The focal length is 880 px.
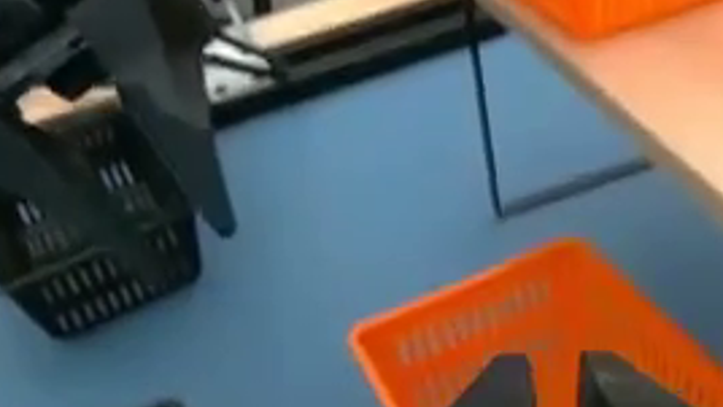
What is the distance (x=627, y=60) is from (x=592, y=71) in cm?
1.3

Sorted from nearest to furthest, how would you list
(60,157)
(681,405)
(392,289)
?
(681,405) < (60,157) < (392,289)

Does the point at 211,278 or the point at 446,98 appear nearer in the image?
the point at 211,278

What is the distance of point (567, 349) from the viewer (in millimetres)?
373

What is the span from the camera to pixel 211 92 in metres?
0.619

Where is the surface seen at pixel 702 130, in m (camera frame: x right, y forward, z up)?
(0.103, 0.255, 0.022)

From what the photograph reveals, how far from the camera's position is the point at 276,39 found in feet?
2.265

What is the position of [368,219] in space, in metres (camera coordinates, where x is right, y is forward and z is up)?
(0.005, 0.494, -0.009)

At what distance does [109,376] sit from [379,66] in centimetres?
30.1

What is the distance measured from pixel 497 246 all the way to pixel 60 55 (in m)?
0.253

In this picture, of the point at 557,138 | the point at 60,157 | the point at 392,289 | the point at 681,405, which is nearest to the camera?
the point at 681,405

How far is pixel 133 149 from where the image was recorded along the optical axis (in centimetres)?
57.2

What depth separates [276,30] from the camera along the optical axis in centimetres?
70.6

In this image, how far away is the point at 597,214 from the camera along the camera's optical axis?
1.491 ft

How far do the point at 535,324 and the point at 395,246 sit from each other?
0.121m

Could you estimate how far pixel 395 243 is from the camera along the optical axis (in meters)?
0.473

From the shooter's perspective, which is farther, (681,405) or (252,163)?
(252,163)

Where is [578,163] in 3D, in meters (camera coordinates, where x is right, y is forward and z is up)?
(0.126, 0.497, 0.023)

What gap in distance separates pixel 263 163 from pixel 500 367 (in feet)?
1.567

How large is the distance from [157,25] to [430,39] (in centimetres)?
41.2

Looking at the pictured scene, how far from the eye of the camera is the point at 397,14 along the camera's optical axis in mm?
677

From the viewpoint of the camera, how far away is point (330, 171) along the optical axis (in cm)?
54.4
